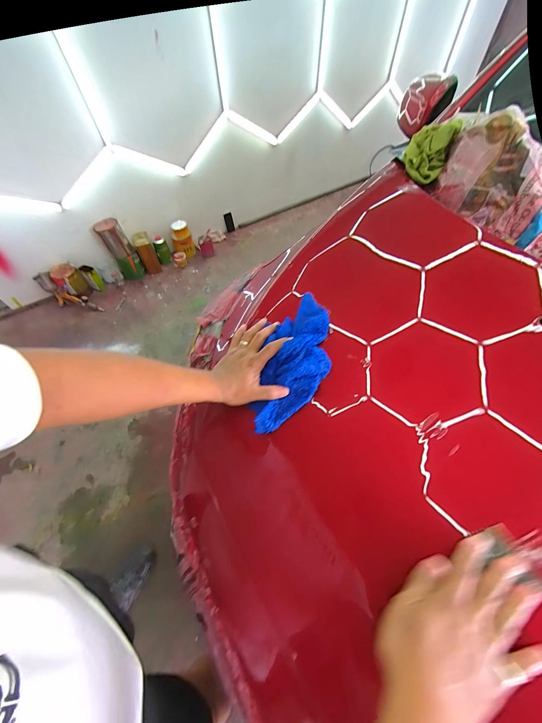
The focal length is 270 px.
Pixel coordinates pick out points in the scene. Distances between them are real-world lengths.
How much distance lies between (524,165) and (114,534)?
1.742 meters

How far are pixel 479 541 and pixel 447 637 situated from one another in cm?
11.0

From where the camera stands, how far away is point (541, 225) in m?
0.498

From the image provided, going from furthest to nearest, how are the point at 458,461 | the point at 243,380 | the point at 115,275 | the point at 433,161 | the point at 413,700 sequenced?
1. the point at 115,275
2. the point at 458,461
3. the point at 433,161
4. the point at 243,380
5. the point at 413,700

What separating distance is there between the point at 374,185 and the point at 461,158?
255 millimetres

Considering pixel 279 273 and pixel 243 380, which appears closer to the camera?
pixel 243 380

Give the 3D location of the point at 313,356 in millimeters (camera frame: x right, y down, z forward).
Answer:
(73, -8, 456)

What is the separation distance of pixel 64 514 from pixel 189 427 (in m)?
1.174

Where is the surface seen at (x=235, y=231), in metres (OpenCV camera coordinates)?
(-0.350, -1.262, 2.589)

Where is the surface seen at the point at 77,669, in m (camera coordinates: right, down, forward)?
(-0.160, 0.253, 0.219)

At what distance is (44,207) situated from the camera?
2040 mm

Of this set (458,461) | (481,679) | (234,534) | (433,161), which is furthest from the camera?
(458,461)

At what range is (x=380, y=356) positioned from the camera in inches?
60.35

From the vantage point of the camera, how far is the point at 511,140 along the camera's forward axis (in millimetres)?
541

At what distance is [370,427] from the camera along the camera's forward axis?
4.741ft

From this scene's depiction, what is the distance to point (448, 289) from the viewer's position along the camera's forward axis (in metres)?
1.413

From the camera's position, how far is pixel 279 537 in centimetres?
60.1

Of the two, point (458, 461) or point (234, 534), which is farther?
point (458, 461)

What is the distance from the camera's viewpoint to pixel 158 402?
1.288ft

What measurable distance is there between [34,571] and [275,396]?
34.3 cm

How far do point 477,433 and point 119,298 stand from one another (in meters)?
2.623

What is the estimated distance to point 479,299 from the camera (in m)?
1.398

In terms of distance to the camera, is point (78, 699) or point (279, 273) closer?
point (78, 699)
